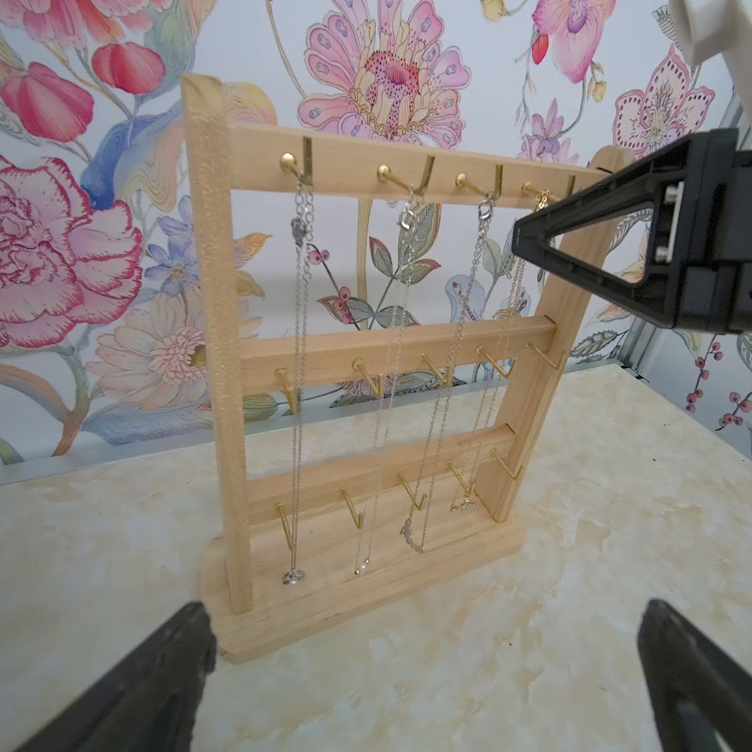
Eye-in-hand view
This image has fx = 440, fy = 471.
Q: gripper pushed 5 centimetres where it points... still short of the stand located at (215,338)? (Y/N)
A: Y
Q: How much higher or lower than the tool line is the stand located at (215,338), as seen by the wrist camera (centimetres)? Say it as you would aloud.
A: Up: two centimetres
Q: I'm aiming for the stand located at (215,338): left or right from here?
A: Left
